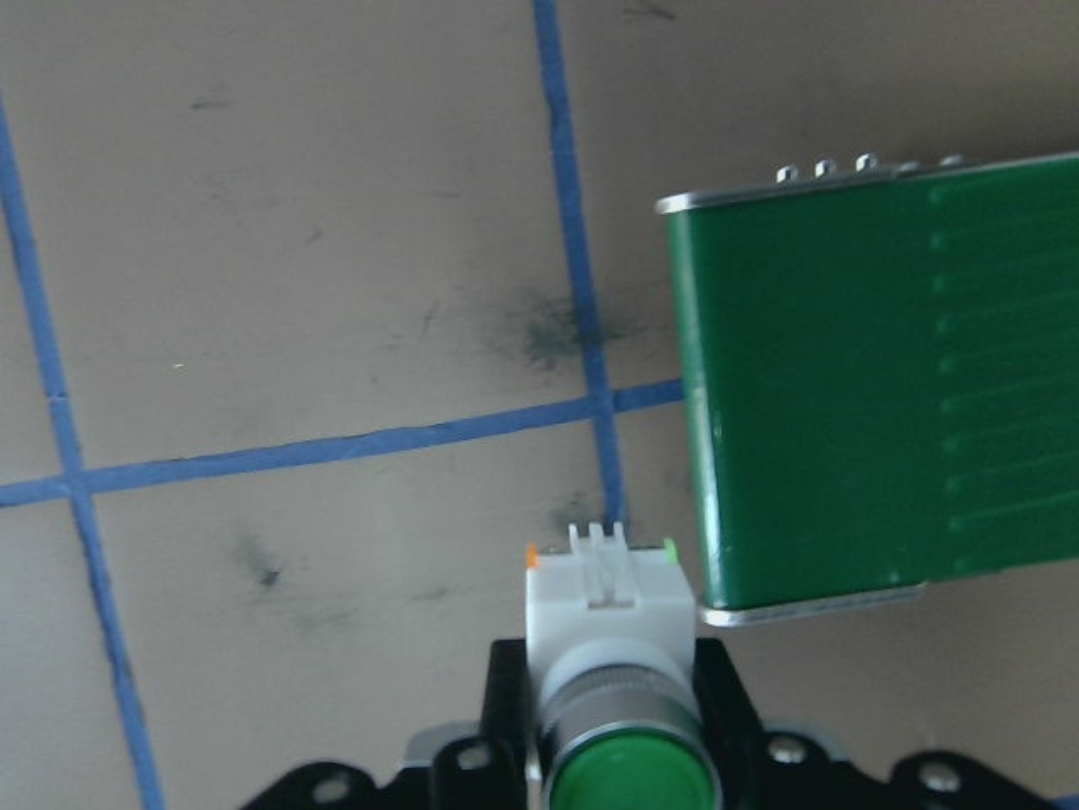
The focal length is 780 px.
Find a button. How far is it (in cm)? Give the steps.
Position in the image: (611, 667)
Edges: (530, 679), (692, 662)
Apparent size = √((692 − 530)² + (679 − 662)²) = 163 px
Actual size ≈ 2.9 cm
Depth = focal length × actual size ÷ apparent size = 780 × 2.9 ÷ 163 = 13.9 cm
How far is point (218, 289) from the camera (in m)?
0.34
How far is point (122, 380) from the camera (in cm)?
34.8
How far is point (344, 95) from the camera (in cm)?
33.3
